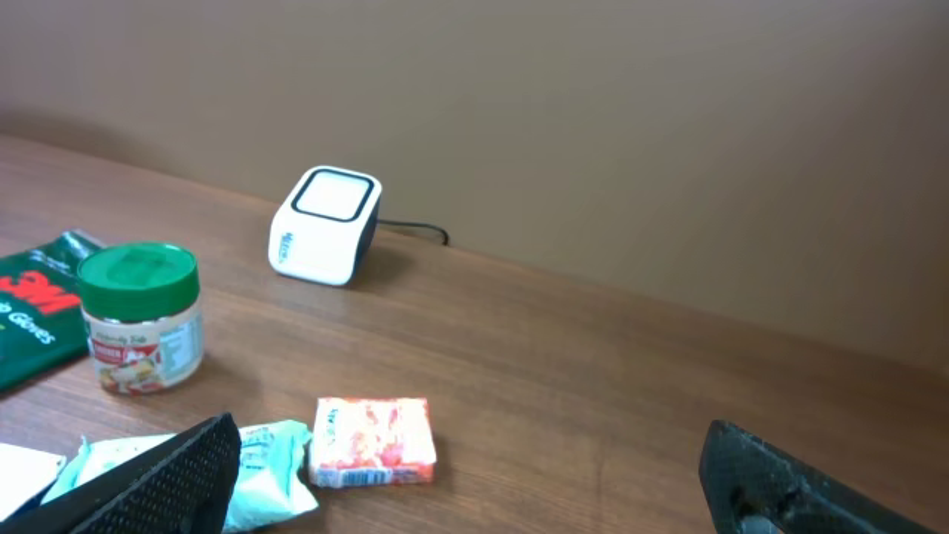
<question>What's the depth to the round container? No need to be exact.</question>
<answer>289mm.</answer>
<question>What's the depth to the teal packet at pixel (x=272, y=497)? No need to be exact.</question>
<answer>236mm.</answer>
